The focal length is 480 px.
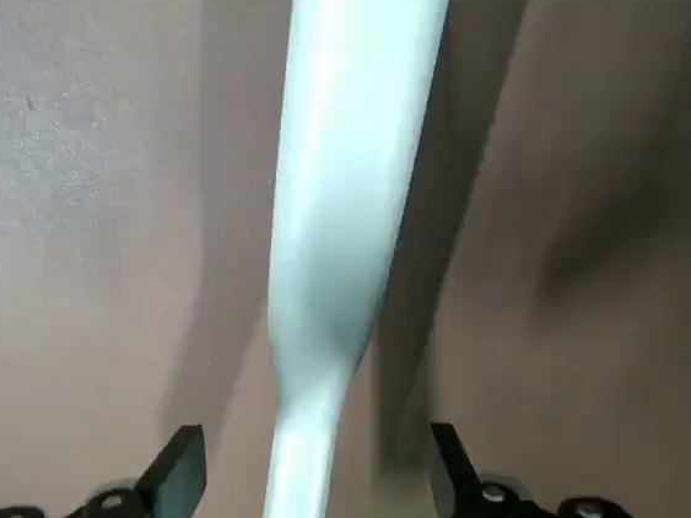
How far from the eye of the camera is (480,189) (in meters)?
0.193

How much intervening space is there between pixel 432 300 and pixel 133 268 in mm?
134

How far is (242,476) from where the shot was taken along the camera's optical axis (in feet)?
0.854

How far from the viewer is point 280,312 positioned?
15.1 centimetres

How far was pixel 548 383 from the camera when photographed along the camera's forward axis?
23.2cm

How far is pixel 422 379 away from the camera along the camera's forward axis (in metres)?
0.232

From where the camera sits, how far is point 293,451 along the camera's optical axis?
6.43 inches

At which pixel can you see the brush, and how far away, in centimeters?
[346,220], 13.8 centimeters

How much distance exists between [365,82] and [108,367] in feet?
0.623

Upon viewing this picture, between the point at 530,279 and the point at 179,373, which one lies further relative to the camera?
the point at 179,373

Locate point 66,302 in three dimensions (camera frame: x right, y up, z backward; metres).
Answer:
(-0.128, -0.020, -0.217)

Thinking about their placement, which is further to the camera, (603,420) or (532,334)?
(603,420)

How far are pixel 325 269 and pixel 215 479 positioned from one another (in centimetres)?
18.1

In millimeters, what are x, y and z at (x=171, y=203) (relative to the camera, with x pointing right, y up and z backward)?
(-72, 23, -197)

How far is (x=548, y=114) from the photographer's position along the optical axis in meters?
0.181

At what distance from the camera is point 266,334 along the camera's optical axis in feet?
0.729

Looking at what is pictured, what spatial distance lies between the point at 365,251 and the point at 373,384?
0.114m
